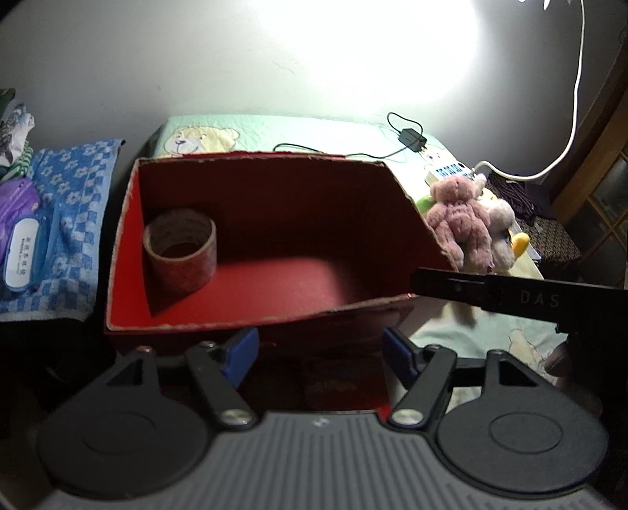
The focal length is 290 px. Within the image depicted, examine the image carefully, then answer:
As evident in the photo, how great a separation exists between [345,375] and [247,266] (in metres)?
0.181

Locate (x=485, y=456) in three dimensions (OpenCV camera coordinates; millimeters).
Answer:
(33, 39, 42)

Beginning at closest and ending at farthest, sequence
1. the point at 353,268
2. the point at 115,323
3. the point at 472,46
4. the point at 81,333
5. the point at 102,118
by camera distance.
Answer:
the point at 115,323 < the point at 81,333 < the point at 353,268 < the point at 102,118 < the point at 472,46

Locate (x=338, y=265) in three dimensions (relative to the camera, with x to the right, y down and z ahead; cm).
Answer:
(2.4, 0.5, 39.7)

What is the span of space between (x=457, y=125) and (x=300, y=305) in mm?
849

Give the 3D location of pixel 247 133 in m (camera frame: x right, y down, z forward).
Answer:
(-0.158, -0.273, 0.565)

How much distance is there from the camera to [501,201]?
0.395m

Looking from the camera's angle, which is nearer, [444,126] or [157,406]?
[157,406]

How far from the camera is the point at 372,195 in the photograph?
37.9 centimetres

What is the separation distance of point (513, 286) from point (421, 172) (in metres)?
0.595

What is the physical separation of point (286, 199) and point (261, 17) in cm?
45.0

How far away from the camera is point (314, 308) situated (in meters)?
0.343

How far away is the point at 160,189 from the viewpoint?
10.89 inches

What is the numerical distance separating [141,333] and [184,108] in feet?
1.989

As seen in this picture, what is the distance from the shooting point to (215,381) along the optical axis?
0.076 m

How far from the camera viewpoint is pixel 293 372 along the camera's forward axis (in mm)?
252

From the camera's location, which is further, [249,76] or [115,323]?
[249,76]

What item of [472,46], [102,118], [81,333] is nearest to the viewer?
[81,333]

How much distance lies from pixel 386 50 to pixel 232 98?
1.302 feet

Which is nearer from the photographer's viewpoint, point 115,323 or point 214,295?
point 115,323

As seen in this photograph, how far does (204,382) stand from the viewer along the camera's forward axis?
0.075m

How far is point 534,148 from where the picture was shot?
3.300 feet

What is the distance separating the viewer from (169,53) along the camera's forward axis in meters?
0.437
